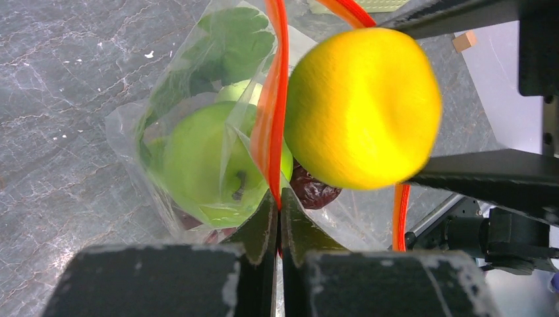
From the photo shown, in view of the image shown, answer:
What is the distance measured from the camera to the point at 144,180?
0.943 ft

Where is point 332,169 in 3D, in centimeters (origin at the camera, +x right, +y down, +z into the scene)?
(2.0, 0.4, 11.7)

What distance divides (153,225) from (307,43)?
1.022ft

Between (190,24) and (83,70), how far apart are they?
127mm

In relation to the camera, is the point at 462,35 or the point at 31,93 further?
the point at 462,35

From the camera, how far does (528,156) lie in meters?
0.13

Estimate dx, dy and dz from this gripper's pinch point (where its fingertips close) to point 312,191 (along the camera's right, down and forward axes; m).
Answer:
(0.024, 0.007, 0.073)

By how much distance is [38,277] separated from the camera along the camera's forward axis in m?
0.24

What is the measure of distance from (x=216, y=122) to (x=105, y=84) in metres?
0.19

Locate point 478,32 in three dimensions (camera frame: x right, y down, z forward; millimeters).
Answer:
(401, -261, 583)

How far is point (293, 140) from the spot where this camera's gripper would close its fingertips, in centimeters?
3.7

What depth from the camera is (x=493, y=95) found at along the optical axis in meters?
0.61

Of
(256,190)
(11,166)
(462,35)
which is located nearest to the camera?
(256,190)

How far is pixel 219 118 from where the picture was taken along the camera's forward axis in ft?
0.55

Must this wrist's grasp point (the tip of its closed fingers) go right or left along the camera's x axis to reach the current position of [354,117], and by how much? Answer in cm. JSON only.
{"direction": "right", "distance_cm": 2.8}

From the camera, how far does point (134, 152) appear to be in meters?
0.28

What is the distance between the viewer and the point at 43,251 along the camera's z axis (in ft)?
0.80

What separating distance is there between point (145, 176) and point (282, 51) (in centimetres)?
23.4

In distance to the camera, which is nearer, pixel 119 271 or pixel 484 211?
pixel 119 271

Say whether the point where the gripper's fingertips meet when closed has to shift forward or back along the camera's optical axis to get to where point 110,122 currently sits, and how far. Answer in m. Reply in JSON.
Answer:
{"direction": "forward", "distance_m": 0.131}

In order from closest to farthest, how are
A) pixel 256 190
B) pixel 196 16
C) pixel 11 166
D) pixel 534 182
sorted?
pixel 534 182 < pixel 256 190 < pixel 11 166 < pixel 196 16

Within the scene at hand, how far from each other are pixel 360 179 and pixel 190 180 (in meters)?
0.10

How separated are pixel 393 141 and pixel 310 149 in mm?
33

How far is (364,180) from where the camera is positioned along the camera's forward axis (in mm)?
117

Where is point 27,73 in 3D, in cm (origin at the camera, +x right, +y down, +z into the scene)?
(-23.5, -7.8, 25.8)

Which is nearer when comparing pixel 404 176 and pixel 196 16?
pixel 404 176

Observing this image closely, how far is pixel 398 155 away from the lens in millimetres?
112
